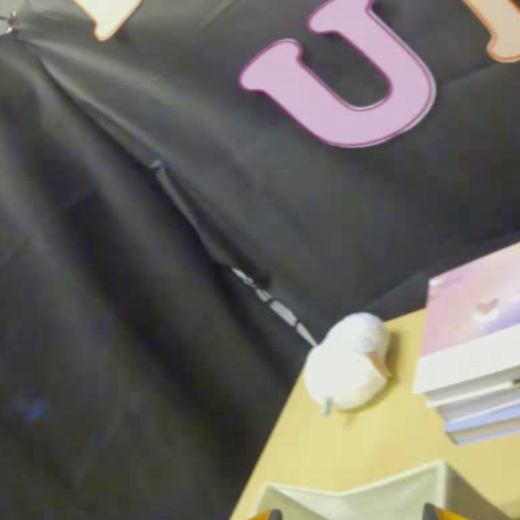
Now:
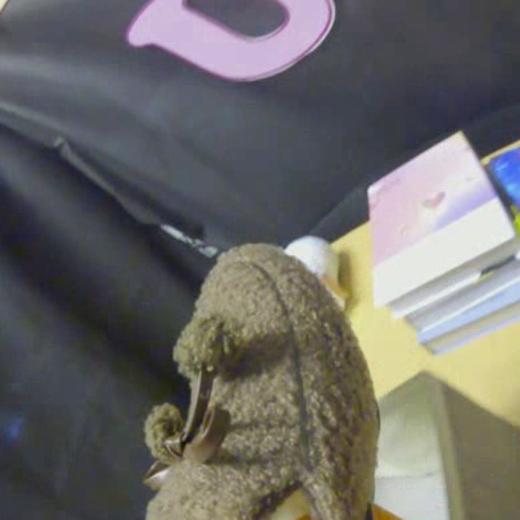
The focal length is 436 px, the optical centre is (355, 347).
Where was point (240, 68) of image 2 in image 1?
[337, 133]
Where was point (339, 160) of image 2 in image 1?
[410, 240]
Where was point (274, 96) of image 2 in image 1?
[363, 166]
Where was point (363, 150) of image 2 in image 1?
[434, 235]
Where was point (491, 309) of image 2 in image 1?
[515, 414]
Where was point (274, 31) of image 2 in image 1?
[375, 103]
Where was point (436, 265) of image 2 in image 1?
[475, 366]
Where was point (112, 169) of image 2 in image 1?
[200, 203]
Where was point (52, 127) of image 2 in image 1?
[153, 148]
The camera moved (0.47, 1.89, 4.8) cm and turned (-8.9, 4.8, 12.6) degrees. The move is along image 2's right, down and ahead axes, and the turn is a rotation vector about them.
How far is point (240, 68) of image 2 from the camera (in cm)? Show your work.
In image 1: (337, 133)
Lens distortion: too large to triangulate
Estimated depth ~ 55.7 cm
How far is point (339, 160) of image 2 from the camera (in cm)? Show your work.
In image 1: (410, 240)
Lens distortion: too large to triangulate
Estimated depth ~ 73.8 cm
